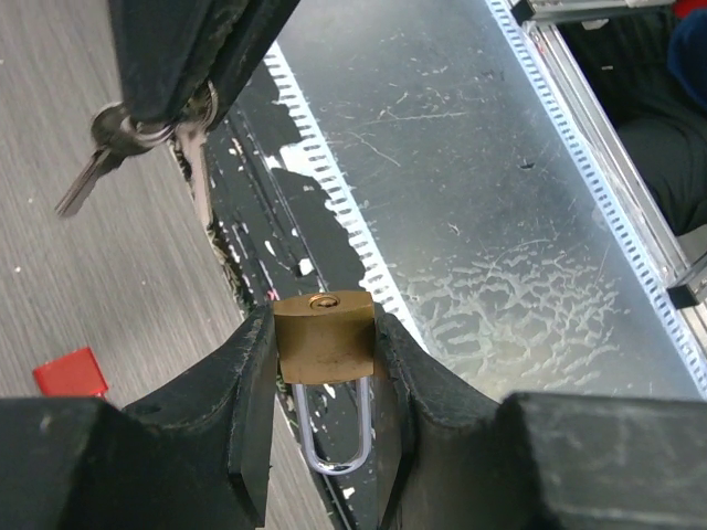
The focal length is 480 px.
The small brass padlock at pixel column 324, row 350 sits 0.138 m from the camera.
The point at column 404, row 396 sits 0.084 m from the camera.
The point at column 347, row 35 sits 0.495 m from the camera.
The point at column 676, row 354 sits 0.585 m from the camera.
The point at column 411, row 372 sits 0.095 m from the camera.
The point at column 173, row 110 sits 0.092 m from the camera.
